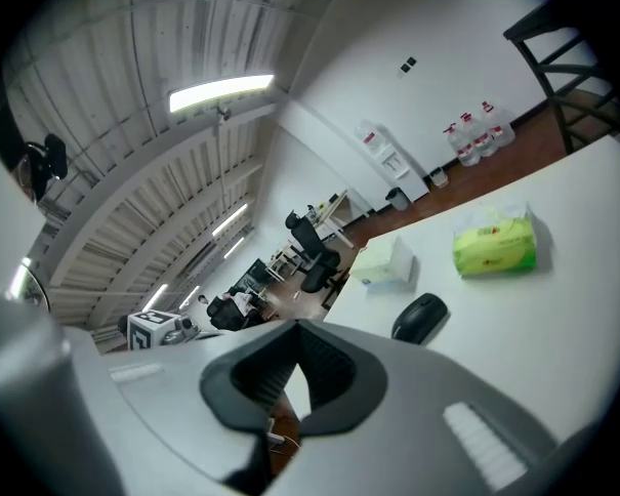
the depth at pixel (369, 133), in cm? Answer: 173.3 cm
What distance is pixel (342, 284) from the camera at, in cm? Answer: 198.8 cm
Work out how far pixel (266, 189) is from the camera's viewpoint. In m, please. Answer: 3.980 m
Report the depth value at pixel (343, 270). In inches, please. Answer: 89.1 in
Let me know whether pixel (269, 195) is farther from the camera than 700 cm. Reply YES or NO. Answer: NO
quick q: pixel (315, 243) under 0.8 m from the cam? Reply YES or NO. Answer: NO
